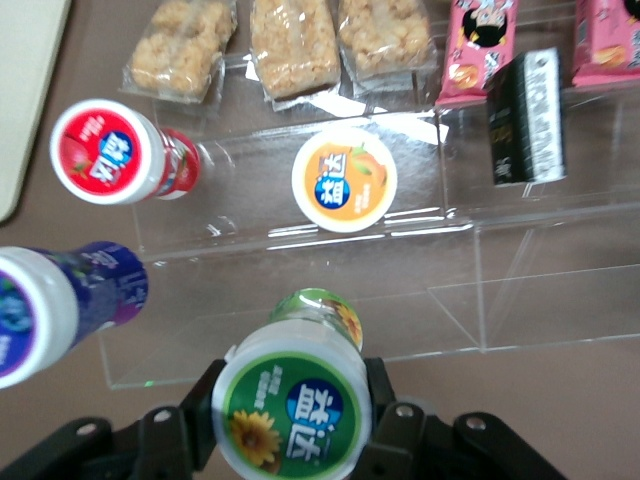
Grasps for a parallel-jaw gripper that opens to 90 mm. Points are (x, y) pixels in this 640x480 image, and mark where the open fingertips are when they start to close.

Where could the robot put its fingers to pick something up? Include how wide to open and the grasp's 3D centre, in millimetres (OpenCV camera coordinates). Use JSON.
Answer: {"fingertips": [[470, 130], [569, 121]], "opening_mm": 63, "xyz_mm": [125, -74, 245]}

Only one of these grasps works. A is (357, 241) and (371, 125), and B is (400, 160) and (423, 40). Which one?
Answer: A

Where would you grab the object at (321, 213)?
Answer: [[279, 173], [408, 191]]

